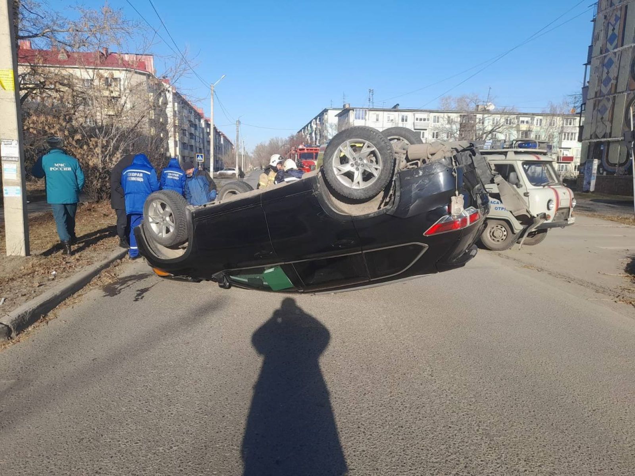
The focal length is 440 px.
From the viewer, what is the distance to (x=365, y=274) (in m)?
4.45

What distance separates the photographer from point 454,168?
4031 millimetres

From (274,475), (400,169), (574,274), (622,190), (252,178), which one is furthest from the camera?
(252,178)

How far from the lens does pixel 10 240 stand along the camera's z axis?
267 inches

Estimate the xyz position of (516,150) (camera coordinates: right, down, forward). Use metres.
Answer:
(4.37, -1.94, 9.59)

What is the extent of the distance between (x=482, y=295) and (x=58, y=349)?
17.1 ft

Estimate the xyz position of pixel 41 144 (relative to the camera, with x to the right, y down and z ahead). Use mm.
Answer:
(-9308, -3152, 14695)

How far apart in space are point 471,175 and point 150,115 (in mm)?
13687

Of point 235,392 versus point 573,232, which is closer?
point 235,392

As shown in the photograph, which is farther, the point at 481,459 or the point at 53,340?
the point at 53,340

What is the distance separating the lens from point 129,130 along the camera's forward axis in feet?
47.8

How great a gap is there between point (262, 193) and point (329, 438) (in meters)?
2.51

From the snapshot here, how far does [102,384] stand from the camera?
346 cm

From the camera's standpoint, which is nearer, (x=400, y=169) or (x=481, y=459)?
(x=481, y=459)

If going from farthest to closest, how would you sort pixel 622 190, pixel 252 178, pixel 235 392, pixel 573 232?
1. pixel 252 178
2. pixel 622 190
3. pixel 573 232
4. pixel 235 392

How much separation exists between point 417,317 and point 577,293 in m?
3.01

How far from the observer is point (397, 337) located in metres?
4.48

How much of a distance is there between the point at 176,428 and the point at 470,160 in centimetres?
354

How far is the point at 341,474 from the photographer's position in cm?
247

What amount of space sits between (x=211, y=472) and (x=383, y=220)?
247cm

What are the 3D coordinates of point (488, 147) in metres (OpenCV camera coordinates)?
(5.03, -2.67, 12.83)

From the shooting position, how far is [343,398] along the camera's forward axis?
3.28m

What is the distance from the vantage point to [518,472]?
2.50 meters
